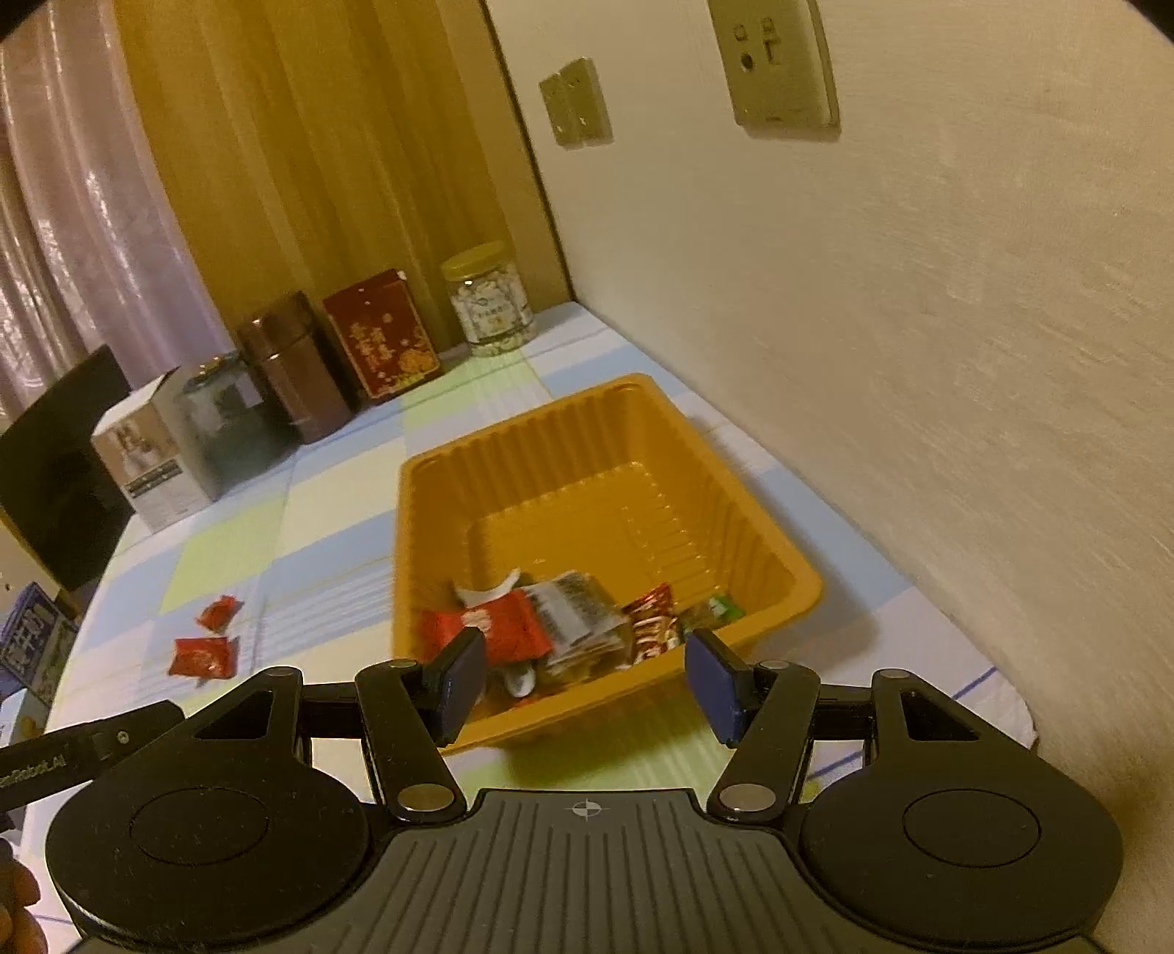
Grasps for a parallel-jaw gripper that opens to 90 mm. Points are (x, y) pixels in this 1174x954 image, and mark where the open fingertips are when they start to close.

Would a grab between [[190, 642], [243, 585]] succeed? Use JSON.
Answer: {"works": true}

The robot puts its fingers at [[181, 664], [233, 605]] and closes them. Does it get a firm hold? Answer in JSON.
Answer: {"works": false, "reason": "slips"}

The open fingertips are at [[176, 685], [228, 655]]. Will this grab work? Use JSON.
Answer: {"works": true}

